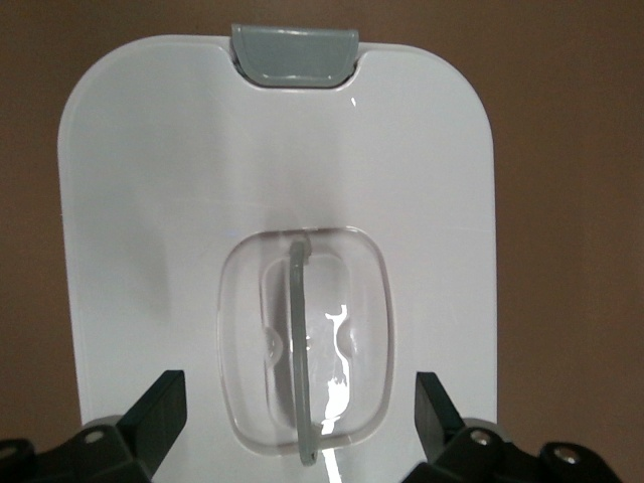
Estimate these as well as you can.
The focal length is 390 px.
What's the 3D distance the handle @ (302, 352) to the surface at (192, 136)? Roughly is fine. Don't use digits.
twelve centimetres
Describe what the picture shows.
A glossy white, round-cornered container lid with a grey handle in a recessed panel and a grey clip at the top lies against a brown surface, with two black gripper fingers at the bottom.
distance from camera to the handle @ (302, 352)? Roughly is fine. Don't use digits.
twenty-one centimetres
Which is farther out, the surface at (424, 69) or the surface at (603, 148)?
the surface at (603, 148)
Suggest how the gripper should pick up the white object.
Grasp the grey bar across its width.
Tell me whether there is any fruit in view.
No, there is no fruit in view.
